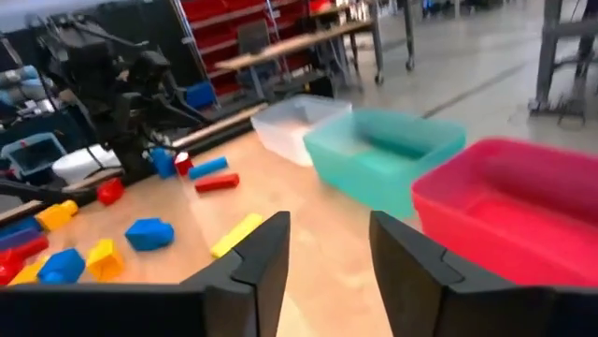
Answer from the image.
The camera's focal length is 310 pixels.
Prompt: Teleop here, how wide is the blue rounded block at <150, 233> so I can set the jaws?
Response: Close to 4.2 cm.

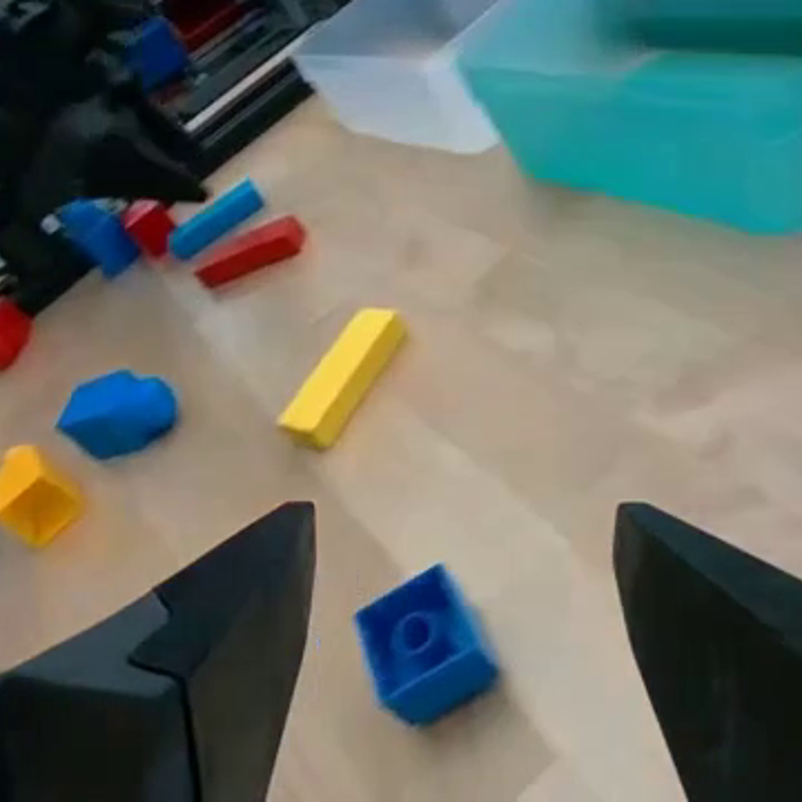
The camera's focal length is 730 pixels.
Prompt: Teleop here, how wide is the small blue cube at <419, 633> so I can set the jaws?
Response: Close to 3.4 cm.

